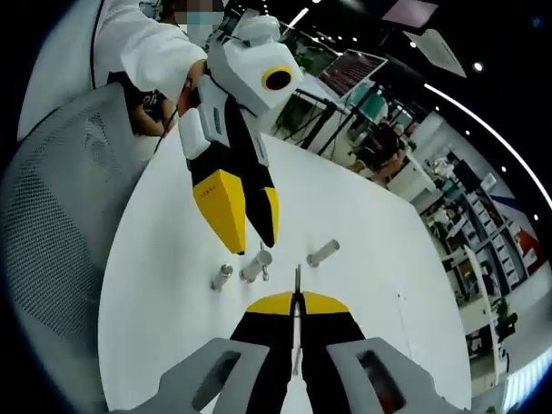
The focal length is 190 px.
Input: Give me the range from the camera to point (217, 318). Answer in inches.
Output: 8.0 inches
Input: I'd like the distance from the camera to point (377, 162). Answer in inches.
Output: 80.5 inches
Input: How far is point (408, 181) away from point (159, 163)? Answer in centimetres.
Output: 350.5 centimetres
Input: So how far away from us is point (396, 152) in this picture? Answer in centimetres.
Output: 201.6 centimetres
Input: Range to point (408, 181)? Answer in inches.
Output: 108.3 inches
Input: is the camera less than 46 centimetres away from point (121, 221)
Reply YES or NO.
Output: YES
